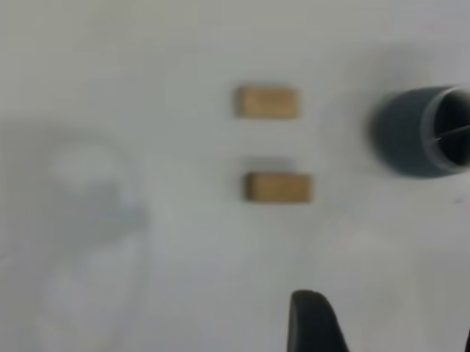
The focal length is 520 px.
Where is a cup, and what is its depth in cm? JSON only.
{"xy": [415, 132], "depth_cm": 51.8}
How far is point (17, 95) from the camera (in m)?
0.491
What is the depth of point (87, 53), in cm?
50.2
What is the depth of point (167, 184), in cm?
52.2
